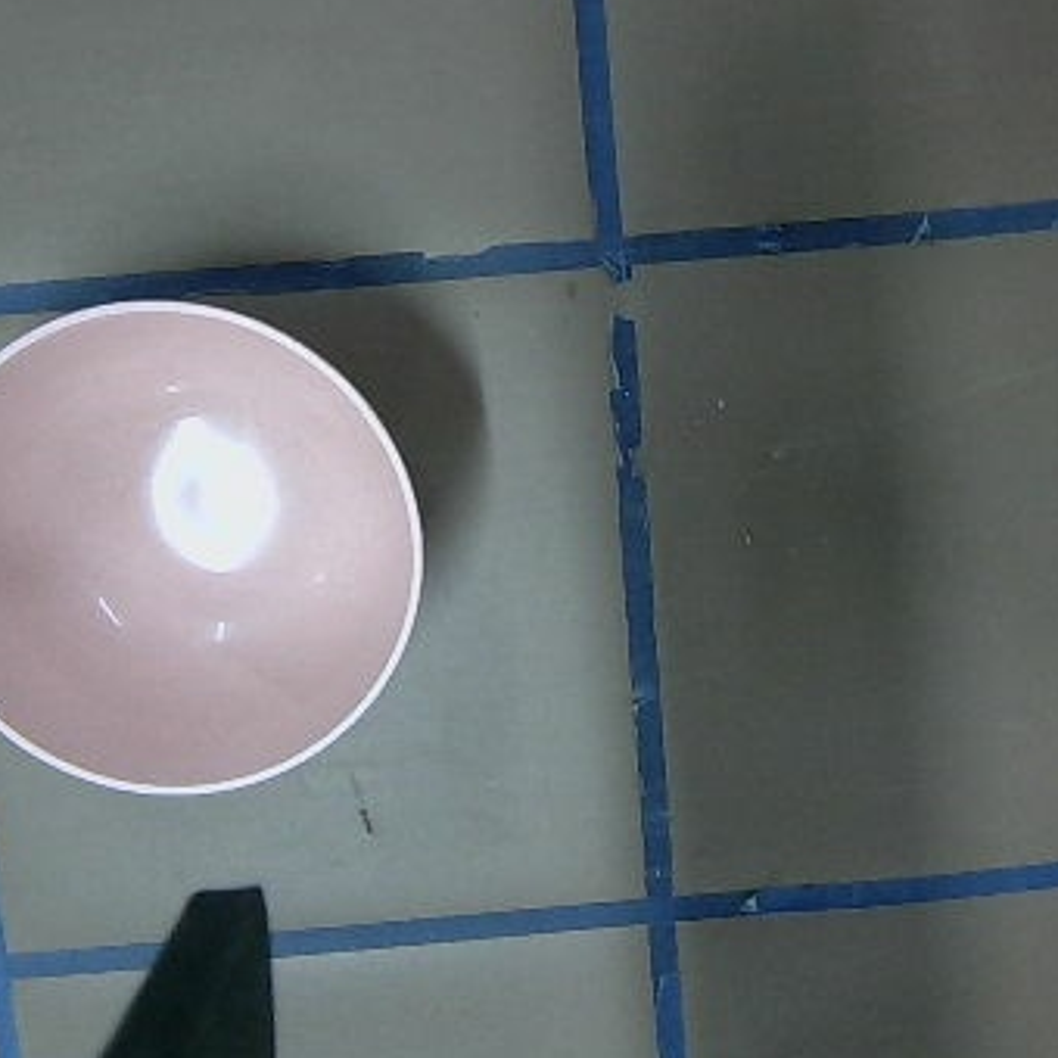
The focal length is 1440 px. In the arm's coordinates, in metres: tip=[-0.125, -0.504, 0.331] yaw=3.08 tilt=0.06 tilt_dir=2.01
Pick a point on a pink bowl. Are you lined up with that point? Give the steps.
Pink bowl: pixel (166, 514)
Spot straight below the gripper: (596, 418)
Offset right in the image ≈ -0.142 m
Offset up in the image ≈ -0.029 m
Image right, in the arm's axes = (cos(yaw), sin(yaw)) = (cos(3.08), sin(3.08)) = (-0.998, 0.062)
Image up, in the arm's axes = (-sin(yaw), cos(yaw)) = (-0.062, -0.998)
Move = offset right × image right + offset up × image up = -0.142 × (-0.998, 0.062) + (-0.029) × (-0.062, -0.998) = (0.144, 0.020) m
New position = tip + move = (-0.125, -0.504) + (0.144, 0.020) = (0.019, -0.484) m
Length of the move = √(0.144² + 0.020²) = 0.145 m
Lined up (within 0.02 m)? 0.145 ≥ 0.02, so no
